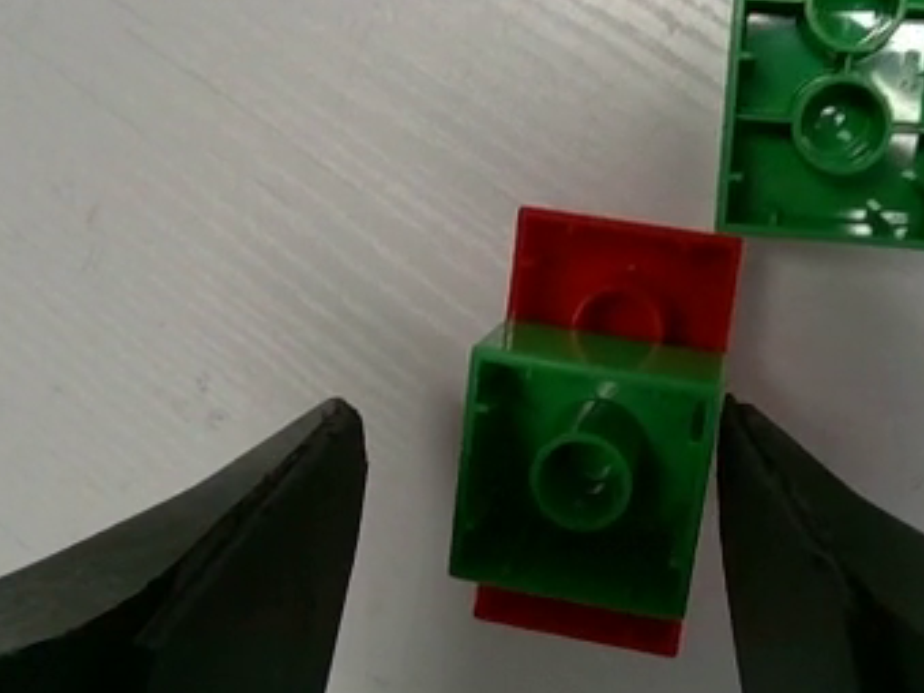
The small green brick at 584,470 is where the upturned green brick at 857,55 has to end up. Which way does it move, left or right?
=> left
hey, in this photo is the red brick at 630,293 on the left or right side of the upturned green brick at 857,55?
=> left
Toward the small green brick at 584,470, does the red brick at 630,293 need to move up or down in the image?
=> down
